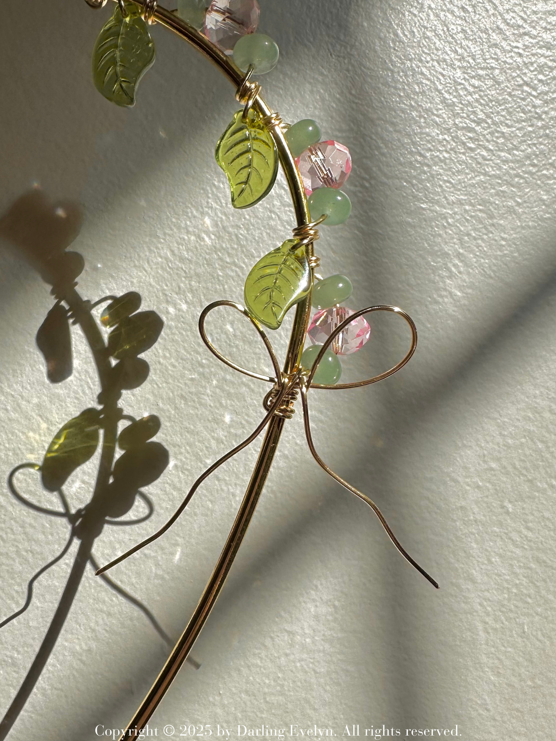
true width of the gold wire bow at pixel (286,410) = 51 millimeters
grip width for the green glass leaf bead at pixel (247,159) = 8 millimeters
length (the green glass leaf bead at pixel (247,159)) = 13 millimeters
